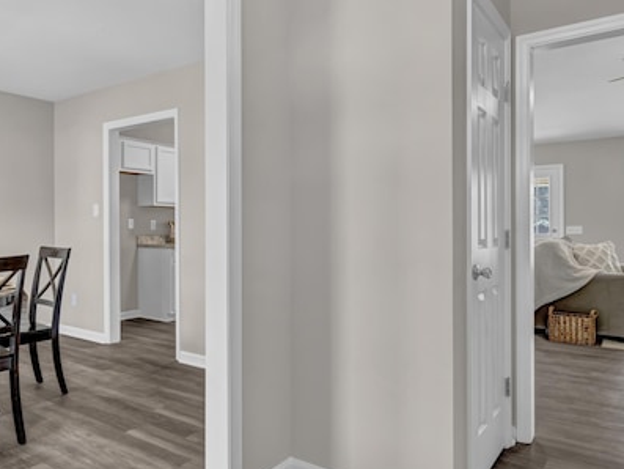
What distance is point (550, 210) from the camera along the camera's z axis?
27.9 feet

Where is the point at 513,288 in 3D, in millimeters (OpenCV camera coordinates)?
(1080, 294, 2703)

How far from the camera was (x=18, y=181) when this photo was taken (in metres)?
4.90

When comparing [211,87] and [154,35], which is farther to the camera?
[154,35]

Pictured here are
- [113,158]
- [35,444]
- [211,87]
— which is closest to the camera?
[211,87]

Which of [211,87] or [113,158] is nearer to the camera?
[211,87]

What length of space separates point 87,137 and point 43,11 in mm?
2090

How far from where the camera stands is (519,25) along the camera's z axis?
2.72 metres

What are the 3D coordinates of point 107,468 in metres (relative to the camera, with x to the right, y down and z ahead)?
(-0.98, 1.12, 2.22)

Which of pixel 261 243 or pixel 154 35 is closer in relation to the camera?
pixel 261 243

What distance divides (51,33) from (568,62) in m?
4.38

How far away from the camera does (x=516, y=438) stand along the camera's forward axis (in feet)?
8.90

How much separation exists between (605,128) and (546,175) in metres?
1.38

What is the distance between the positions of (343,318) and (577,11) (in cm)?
202

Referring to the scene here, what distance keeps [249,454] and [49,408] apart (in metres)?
1.74

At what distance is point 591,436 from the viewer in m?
2.79

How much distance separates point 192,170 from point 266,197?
227 centimetres

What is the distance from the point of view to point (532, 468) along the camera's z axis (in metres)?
2.40

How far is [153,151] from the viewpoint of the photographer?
5517 mm

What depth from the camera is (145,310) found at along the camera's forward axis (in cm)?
588

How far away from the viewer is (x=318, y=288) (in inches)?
85.0

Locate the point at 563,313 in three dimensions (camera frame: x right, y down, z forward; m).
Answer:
(2.57, 0.82, 5.19)

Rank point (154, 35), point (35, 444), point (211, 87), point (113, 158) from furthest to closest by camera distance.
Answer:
point (113, 158)
point (154, 35)
point (35, 444)
point (211, 87)
